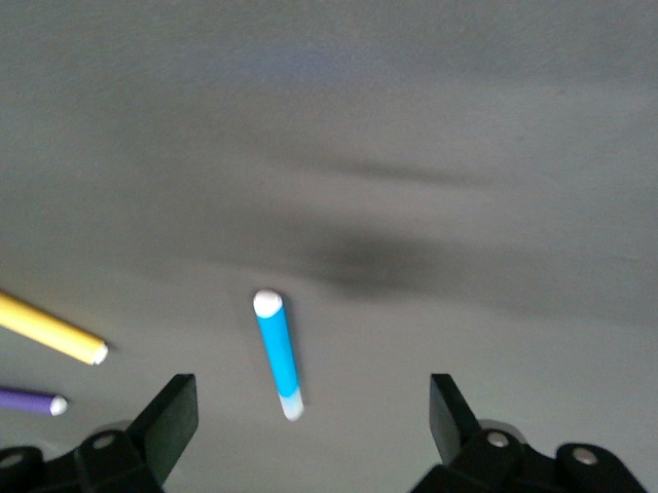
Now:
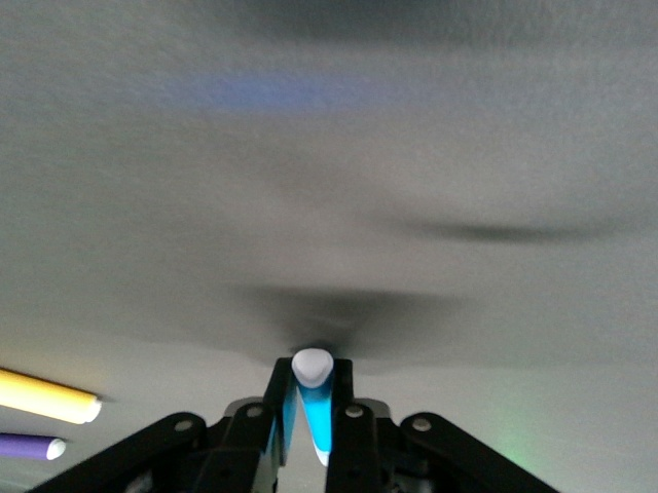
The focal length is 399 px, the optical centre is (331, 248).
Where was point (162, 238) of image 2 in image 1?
[171, 196]
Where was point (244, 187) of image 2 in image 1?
[223, 162]
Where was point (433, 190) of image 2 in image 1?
[331, 170]
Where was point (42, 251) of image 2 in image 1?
[92, 202]
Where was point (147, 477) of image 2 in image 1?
on the gripper
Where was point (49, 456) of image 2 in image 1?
[53, 411]
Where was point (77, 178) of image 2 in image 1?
[125, 151]
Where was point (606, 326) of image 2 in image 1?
[463, 280]
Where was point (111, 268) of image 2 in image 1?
[135, 218]
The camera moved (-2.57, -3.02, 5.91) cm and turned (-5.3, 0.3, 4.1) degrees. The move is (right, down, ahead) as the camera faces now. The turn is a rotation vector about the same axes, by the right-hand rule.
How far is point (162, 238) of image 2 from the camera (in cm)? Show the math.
In image 1: (171, 196)
Lens distortion: small
With the camera's turn undone = (171, 196) rotated by (5.3, -0.3, -4.1) degrees = (161, 170)
Disparity in y = 170 - 238 = -68 px
Pixels from centre = 170 - 248 = -78 px
Depth = (focal length * move down - pixels from centre * move ahead) / disparity = (399 * (-3.02) - (-78) * 5.91) / (-68) = (-1204.98 - (-460.98)) / (-68) = -744 / (-68) = 10.9 cm
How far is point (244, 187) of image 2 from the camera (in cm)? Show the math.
In image 1: (223, 162)
Lens distortion: small
With the camera's turn undone = (223, 162) rotated by (5.3, -0.3, -4.1) degrees = (211, 131)
Disparity in y = 131 - 187 = -56 px
Pixels from centre = 131 - 248 = -117 px
Depth = (focal length * move down - pixels from centre * move ahead) / disparity = (399 * (-3.02) - (-117) * 5.91) / (-56) = (-1204.98 - (-691.47)) / (-56) = -513.51 / (-56) = 9.2 cm
